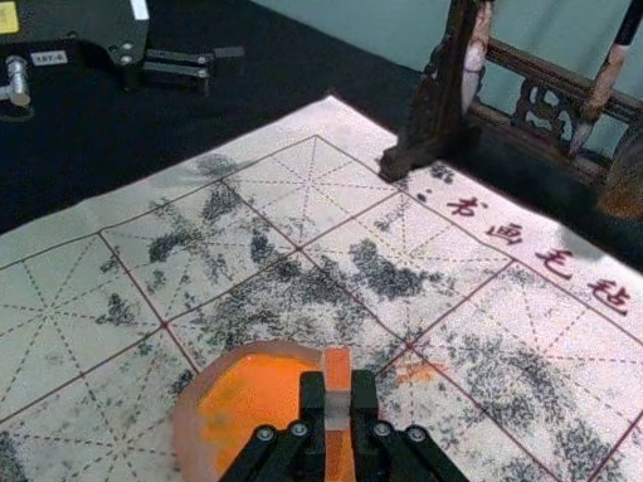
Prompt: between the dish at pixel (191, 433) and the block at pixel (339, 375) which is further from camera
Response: The dish is more distant.

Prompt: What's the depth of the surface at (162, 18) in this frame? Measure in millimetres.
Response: It's roughly 623 mm from the lens.

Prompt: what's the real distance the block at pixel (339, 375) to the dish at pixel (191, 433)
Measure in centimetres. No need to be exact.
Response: Estimated: 11 cm.

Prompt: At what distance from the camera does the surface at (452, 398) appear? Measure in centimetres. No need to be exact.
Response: The camera is 25 cm from the surface at (452, 398).

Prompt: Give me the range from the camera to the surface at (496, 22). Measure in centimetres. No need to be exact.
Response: Its depth is about 43 cm.

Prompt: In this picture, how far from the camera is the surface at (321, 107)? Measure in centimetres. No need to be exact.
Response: About 46 cm from the camera.

